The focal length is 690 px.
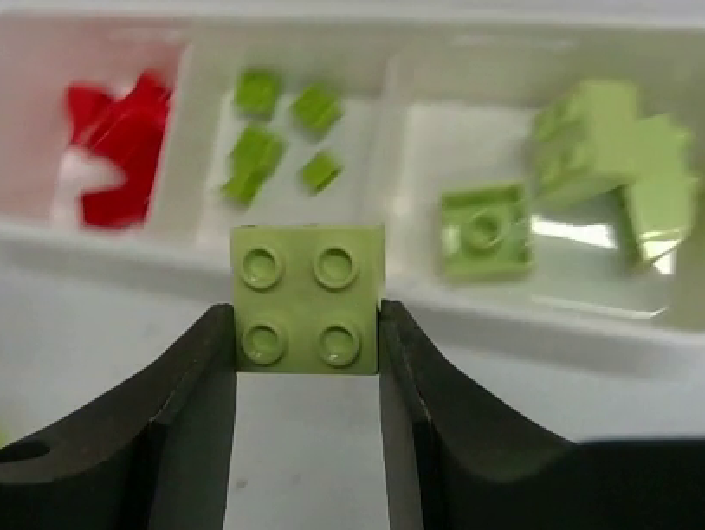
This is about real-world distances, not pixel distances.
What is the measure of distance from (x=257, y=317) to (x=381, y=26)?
132 millimetres

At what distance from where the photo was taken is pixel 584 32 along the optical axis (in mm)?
209

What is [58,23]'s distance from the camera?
0.266 metres

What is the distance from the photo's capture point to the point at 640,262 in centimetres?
23.6

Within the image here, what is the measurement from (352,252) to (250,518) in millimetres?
183

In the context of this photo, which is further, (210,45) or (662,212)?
(210,45)

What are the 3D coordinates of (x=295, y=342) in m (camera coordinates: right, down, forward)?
(-0.012, 0.016, 0.142)

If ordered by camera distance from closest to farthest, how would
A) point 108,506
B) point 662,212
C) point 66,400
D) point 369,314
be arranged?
1. point 108,506
2. point 369,314
3. point 662,212
4. point 66,400

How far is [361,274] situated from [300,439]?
0.519 ft

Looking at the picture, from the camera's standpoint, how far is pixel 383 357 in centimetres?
13.1

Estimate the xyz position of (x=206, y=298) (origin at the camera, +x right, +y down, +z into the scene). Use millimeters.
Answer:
(-64, 15, 300)

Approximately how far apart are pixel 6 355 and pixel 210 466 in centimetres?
25.4

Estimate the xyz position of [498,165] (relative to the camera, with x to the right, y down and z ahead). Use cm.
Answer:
(5.7, -3.9, 27.1)

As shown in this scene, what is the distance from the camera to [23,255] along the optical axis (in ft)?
1.074

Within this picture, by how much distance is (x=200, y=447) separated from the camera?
0.104m

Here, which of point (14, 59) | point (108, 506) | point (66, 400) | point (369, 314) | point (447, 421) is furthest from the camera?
point (66, 400)

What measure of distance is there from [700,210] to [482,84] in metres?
0.085

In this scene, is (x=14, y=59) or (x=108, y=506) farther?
(x=14, y=59)

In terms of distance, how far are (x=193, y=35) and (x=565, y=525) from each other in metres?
0.238

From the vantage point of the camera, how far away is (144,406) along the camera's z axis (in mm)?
91

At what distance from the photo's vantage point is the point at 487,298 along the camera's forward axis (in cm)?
26.6

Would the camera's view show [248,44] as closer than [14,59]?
Yes

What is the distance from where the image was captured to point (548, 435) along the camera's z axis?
81 mm
